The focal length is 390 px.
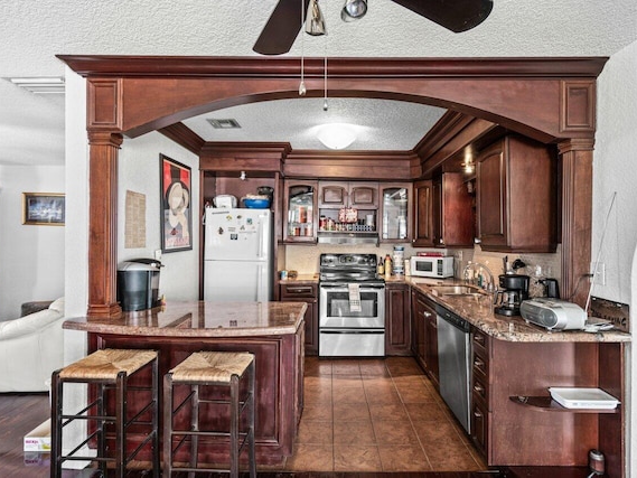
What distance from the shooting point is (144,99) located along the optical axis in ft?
7.88

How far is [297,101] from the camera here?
9.78 feet

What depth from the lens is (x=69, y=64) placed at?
2331 millimetres

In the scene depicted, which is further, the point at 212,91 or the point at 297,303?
the point at 297,303

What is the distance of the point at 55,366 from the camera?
11.3 feet

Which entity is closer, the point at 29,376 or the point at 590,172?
the point at 590,172

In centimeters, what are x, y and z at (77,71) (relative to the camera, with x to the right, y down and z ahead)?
(-144, -101, 237)

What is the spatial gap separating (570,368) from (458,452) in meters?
0.90

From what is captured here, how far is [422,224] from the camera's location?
478cm

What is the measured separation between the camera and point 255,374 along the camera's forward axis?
2.37m

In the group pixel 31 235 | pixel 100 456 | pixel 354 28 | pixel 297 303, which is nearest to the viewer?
pixel 354 28

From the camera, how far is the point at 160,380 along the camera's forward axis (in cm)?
239

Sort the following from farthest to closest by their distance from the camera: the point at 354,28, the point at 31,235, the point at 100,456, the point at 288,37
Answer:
the point at 31,235 → the point at 100,456 → the point at 354,28 → the point at 288,37

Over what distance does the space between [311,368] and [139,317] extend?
2194 millimetres

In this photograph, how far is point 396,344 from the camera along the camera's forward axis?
455 cm

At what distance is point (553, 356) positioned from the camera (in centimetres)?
225

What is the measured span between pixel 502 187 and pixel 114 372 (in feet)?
8.83

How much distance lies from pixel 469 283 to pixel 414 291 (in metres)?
0.59

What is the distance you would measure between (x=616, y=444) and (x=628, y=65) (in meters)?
2.06

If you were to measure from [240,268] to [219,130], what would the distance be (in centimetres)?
144

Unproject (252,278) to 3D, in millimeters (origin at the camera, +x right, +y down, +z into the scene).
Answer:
(-711, 425, 4214)

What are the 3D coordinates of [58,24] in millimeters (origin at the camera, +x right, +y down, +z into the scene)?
(-1275, -1056, 1942)

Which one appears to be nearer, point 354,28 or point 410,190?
point 354,28
